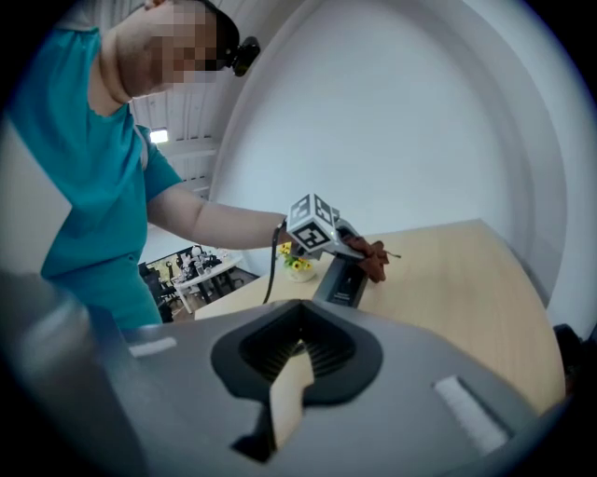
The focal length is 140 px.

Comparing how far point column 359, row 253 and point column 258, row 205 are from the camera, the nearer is point column 359, row 253.
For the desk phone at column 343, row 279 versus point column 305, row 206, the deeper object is the desk phone at column 343, row 279.
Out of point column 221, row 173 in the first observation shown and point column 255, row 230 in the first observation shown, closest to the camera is point column 255, row 230 in the first observation shown.
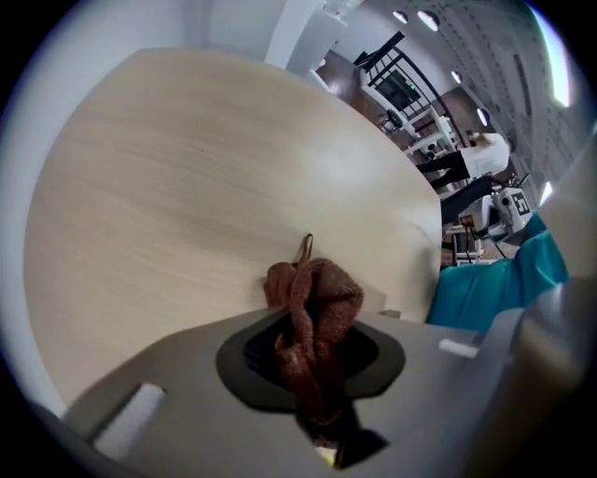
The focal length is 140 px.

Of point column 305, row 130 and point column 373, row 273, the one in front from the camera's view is point column 305, row 130.
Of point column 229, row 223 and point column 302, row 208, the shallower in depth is point column 229, row 223.
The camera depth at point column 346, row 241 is 200 mm.
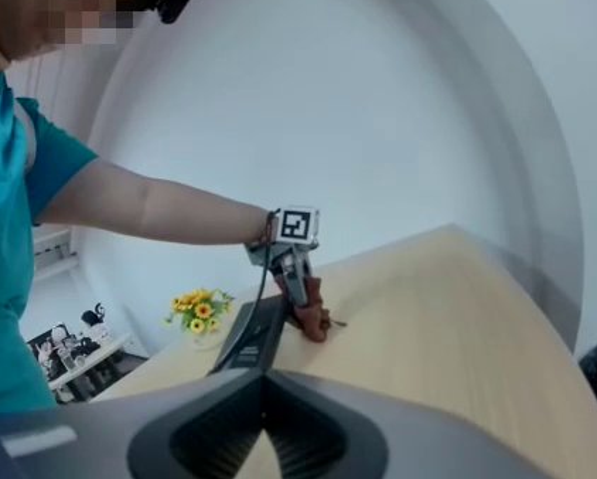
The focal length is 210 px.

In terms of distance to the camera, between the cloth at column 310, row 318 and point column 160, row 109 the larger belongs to point column 160, row 109.
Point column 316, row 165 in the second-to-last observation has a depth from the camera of 189 mm.
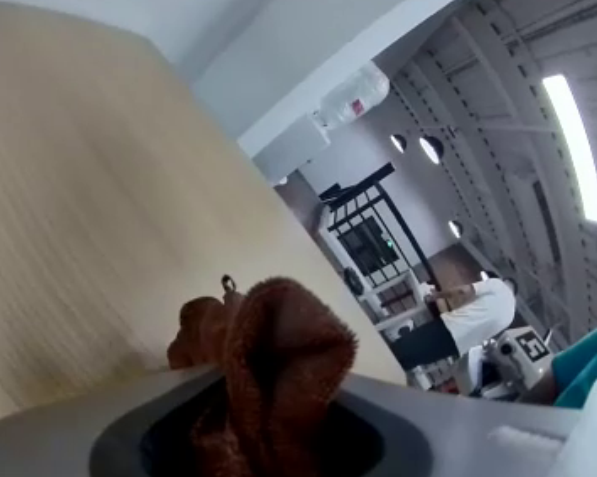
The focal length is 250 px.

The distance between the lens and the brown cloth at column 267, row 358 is 81 mm.
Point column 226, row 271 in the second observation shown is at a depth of 132 mm.
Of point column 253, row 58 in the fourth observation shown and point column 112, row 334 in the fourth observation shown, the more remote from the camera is point column 253, row 58 in the fourth observation shown.
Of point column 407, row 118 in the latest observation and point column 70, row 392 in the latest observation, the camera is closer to point column 70, row 392 in the latest observation.
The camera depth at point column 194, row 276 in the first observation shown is 1355 mm.
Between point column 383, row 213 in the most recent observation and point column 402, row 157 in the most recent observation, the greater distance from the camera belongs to point column 402, row 157 in the most recent observation.
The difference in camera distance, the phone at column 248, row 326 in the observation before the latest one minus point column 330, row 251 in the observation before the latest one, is -532 mm.
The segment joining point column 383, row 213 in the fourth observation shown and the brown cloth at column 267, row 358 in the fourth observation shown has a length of 3968 mm.
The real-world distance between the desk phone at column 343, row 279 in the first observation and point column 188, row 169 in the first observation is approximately 3885 mm.
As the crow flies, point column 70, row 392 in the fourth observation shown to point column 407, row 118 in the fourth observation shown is 5113 mm.
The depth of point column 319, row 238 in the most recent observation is 3080 mm.
